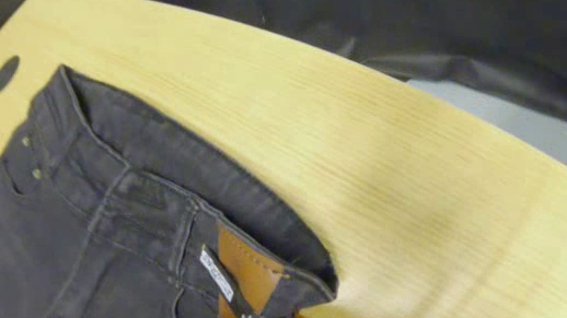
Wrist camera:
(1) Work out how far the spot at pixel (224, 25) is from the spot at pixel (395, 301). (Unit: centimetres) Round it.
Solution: Just about 24 cm.
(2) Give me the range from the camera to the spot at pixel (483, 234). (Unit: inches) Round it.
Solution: Estimated at 6 in.
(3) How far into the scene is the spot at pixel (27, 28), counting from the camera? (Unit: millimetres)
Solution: About 345 mm.
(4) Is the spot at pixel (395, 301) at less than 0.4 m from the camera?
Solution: Yes
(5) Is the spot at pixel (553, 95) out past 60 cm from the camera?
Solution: Yes
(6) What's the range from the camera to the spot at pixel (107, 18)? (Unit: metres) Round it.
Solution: 0.29 m or so.
